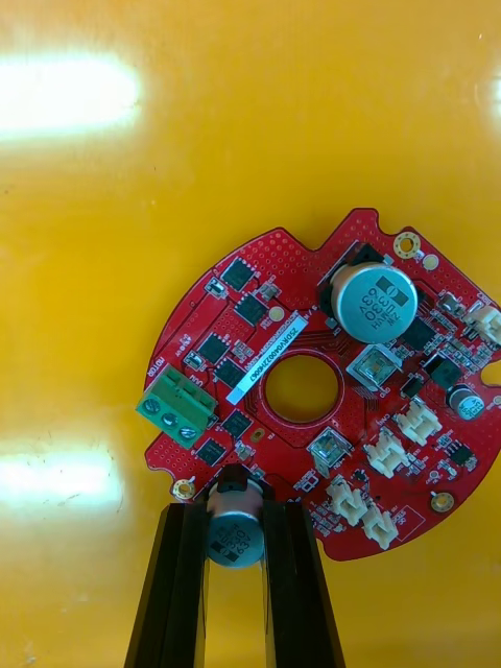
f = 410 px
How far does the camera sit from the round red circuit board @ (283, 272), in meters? About 0.094m.
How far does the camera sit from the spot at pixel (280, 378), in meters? About 0.106m.
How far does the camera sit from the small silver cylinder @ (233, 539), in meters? About 0.097m.
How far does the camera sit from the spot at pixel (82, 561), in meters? About 0.127m.
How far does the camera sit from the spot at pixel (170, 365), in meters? About 0.099m.
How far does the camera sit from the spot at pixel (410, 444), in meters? About 0.105m.
